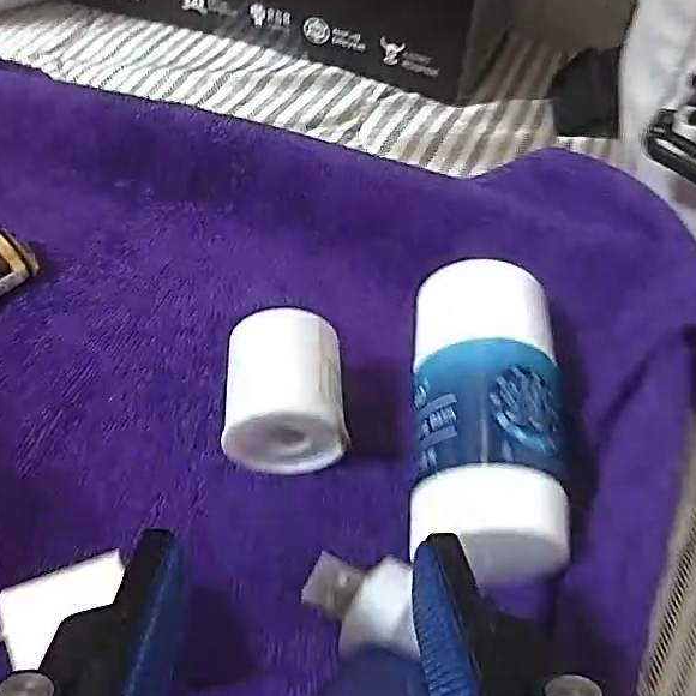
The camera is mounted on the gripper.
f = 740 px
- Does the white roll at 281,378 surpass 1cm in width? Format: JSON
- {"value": true}
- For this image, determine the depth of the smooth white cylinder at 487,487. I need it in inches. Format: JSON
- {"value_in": 5.8}
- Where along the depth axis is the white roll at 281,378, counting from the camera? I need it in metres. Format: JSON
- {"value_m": 0.173}
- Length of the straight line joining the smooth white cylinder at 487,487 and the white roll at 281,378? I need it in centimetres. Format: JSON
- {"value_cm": 5.5}
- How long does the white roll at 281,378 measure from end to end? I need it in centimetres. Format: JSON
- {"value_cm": 4.1}
